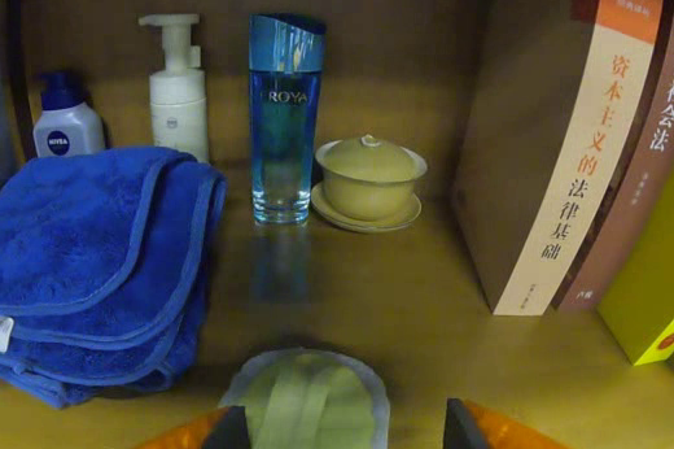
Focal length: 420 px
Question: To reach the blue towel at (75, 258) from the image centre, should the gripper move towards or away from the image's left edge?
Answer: towards

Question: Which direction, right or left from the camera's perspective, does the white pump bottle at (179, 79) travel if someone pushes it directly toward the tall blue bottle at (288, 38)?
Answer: right

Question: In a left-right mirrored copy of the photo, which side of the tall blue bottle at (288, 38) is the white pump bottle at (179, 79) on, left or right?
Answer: right

